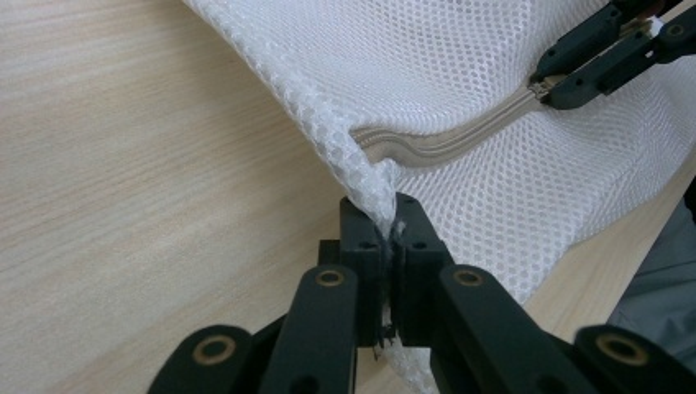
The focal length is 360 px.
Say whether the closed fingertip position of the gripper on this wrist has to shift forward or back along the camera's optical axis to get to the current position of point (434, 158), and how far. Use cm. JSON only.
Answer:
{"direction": "forward", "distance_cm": 3.6}

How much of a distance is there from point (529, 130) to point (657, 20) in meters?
0.07

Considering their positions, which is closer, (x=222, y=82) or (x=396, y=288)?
(x=396, y=288)

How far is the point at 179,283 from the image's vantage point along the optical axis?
0.366 feet

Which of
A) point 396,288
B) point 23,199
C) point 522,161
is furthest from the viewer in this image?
point 522,161

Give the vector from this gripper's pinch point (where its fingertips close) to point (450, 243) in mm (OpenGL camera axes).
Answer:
(28, -11, -19)

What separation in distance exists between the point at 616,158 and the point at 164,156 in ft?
0.71

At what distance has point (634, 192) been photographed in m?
0.19

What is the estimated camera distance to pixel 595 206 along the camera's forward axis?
0.17 m

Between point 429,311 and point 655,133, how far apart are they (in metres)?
0.21

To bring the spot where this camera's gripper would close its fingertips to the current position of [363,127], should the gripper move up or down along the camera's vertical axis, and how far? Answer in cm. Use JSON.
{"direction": "up", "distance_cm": 2.9}

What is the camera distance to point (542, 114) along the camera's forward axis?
0.18 metres

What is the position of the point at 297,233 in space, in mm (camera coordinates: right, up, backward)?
(-18, -14, -133)

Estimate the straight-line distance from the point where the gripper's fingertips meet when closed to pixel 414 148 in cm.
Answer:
3.9

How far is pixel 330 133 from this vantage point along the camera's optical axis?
3.70 inches

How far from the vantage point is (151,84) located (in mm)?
137

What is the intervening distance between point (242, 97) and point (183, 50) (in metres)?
0.03

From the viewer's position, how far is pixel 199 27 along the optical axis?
0.516ft

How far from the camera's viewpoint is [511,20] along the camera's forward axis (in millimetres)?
183

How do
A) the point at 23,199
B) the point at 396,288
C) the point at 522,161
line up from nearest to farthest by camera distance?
the point at 396,288 → the point at 23,199 → the point at 522,161

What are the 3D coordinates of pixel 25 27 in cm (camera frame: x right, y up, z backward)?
(-11.7, 6.2, -12.9)

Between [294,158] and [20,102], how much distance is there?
0.09 metres

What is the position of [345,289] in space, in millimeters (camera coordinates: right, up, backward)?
(0, -18, -67)

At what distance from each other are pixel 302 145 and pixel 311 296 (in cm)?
9.5

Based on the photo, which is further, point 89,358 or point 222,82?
point 222,82

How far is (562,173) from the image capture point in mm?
172

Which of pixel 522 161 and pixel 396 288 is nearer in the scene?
pixel 396 288
